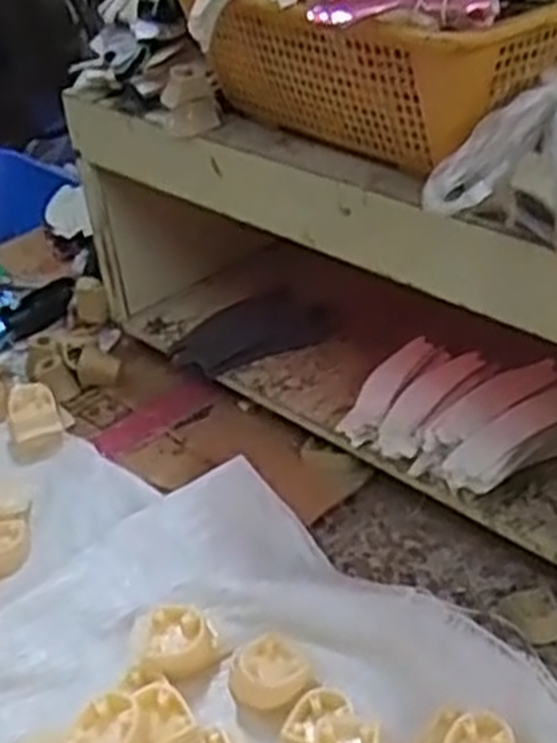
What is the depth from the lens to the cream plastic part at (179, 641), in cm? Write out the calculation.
Edge pixels: (140, 646), (218, 646)
Real size parallel to the image plane: about 6.1 cm
Apparent size = 218 - 140 = 78 px
Focal length: about 970 px
Distance = focal length * real size / apparent size = 970 * 6.1 / 78 = 75.9 cm
